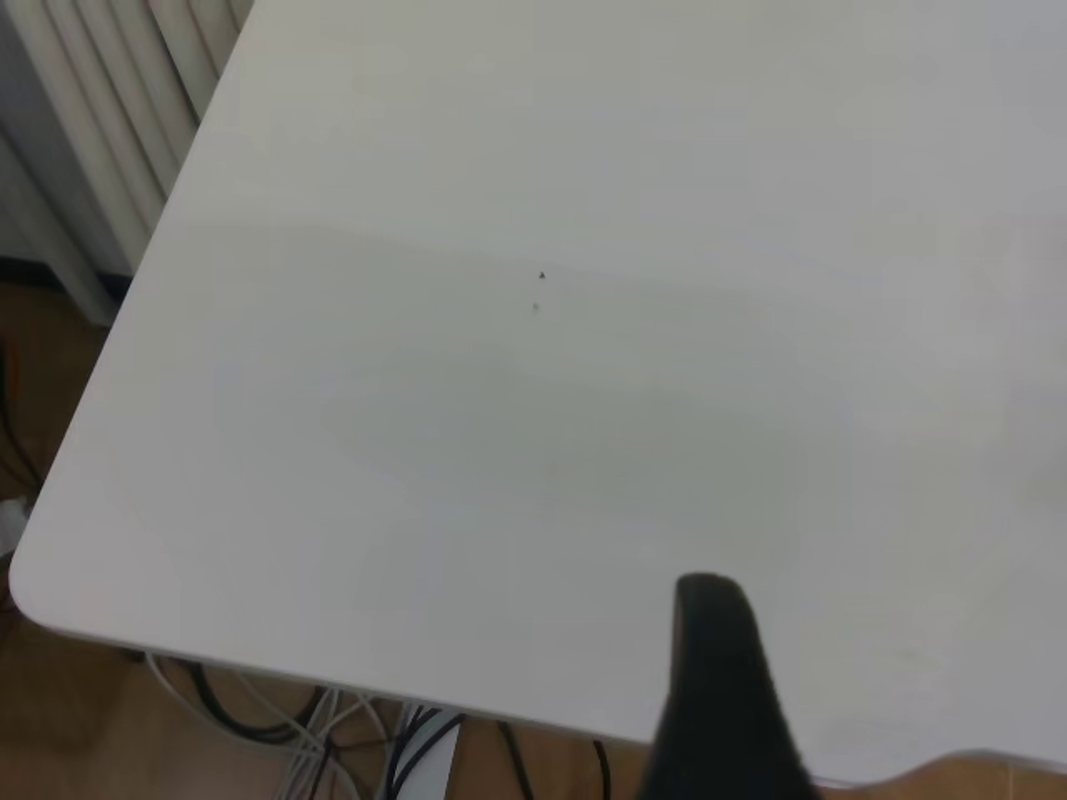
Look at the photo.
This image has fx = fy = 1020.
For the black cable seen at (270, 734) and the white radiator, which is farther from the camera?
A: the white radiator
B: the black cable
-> B
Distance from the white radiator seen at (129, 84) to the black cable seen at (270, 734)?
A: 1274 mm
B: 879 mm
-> B
